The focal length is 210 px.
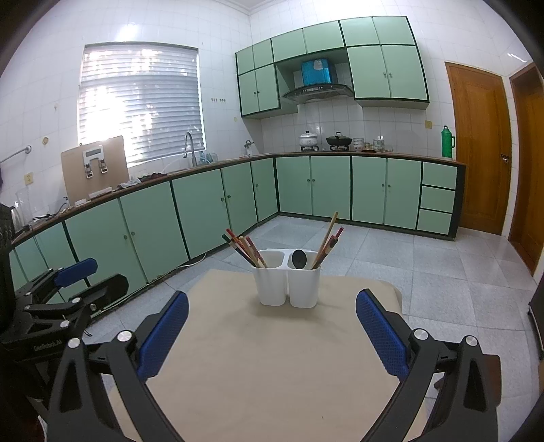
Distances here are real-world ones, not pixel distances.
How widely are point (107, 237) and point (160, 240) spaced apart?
43.8 cm

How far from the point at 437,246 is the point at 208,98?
297.8cm

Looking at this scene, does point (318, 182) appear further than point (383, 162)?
Yes

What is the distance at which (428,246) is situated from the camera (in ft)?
5.035

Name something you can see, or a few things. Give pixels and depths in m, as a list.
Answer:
- white two-compartment utensil holder (289, 286): 0.454 m
- small beige table (265, 367): 0.328 m
- black spoon (299, 258): 0.468 m

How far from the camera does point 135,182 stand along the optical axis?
1.251 meters

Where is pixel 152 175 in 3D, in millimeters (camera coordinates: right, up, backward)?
(-941, 435, -1404)

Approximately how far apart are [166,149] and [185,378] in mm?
2110

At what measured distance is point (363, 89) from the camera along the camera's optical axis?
1598 millimetres

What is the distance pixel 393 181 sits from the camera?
173.6 cm

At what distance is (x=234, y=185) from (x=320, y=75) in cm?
166.1

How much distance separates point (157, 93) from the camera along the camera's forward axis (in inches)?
61.32

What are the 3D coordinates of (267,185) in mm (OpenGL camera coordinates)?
(-59, 531, -2414)

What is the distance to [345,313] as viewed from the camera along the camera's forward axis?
43.4 centimetres

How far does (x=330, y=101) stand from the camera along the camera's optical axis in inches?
88.30

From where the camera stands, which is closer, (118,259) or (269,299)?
(269,299)

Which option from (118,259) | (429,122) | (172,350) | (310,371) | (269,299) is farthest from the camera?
(429,122)

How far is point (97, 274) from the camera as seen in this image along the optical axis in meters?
1.018
